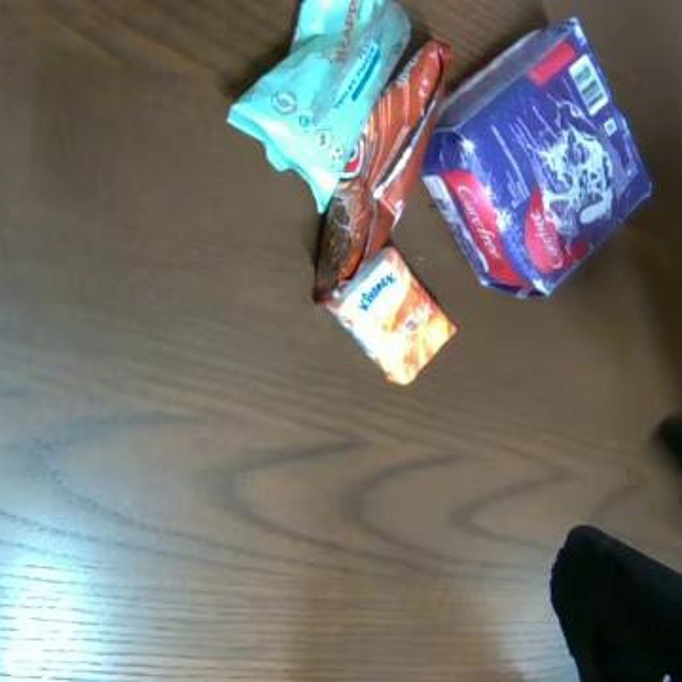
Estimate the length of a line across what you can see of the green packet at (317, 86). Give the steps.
Real size: about 5.8 cm
Edge pixels: (275, 66), (368, 112)
Size in the image = sqrt((368 - 275)^2 + (112 - 66)^2) = 104 px
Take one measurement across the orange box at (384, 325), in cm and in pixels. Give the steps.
Real size: about 5.3 cm
Edge pixels: (360, 345), (425, 291)
Size in the image = sqrt((425 - 360)^2 + (345 - 291)^2) = 85 px
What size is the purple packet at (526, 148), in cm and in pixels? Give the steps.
Real size: about 13.3 cm
Edge pixels: (483, 68), (585, 254)
Size in the image = sqrt((585 - 483)^2 + (254 - 68)^2) = 212 px
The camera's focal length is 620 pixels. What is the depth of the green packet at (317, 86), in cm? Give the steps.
Distance = focal length * real size / size in the image = 620 * 5.8 / 104 = 34.6 cm
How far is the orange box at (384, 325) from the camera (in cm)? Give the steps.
Distance = focal length * real size / size in the image = 620 * 5.3 / 85 = 38.7 cm
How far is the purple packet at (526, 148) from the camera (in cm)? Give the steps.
Distance = focal length * real size / size in the image = 620 * 13.3 / 212 = 38.9 cm
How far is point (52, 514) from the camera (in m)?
0.349
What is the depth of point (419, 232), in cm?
40.9
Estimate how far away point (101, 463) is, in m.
0.355
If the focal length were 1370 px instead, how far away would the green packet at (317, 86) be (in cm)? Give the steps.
Distance = focal length * real size / size in the image = 1370 * 5.8 / 104 = 76.4 cm
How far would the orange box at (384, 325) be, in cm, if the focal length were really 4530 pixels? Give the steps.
Distance = focal length * real size / size in the image = 4530 * 5.3 / 85 = 282.5 cm
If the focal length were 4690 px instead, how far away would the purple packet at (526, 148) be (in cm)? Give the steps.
Distance = focal length * real size / size in the image = 4690 * 13.3 / 212 = 294.2 cm
